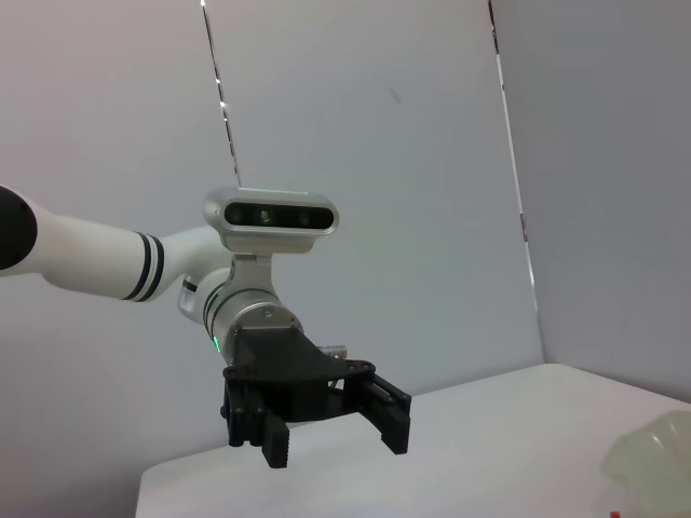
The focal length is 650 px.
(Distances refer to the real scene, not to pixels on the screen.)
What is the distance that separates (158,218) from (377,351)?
1.137 ft

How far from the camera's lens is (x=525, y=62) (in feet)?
2.873

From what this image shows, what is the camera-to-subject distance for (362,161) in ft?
2.919

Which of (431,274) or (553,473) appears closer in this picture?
(553,473)

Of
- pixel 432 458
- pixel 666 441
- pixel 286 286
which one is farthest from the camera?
pixel 286 286

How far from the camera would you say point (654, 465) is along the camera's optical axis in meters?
0.517

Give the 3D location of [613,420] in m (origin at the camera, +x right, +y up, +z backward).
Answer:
(0.284, -0.174, -0.719)

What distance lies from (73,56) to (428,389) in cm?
63.5

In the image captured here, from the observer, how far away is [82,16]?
2.584 feet

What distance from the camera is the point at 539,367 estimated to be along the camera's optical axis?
97.3cm

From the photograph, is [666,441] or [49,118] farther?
[49,118]

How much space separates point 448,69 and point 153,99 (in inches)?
15.54

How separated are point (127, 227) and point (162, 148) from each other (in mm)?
108

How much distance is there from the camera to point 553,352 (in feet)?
3.188

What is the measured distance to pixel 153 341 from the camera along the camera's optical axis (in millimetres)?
846

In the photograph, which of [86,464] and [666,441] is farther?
[86,464]

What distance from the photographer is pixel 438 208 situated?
928 millimetres

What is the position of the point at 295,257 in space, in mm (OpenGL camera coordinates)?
(-78, 4, -884)

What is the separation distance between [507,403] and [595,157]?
1.060 feet

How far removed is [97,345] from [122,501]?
201 mm

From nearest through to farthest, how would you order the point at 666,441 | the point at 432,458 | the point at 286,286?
the point at 666,441, the point at 432,458, the point at 286,286

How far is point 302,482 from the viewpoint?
0.694 meters

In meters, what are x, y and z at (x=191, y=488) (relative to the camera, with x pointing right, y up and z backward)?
(-0.180, -0.254, -0.735)
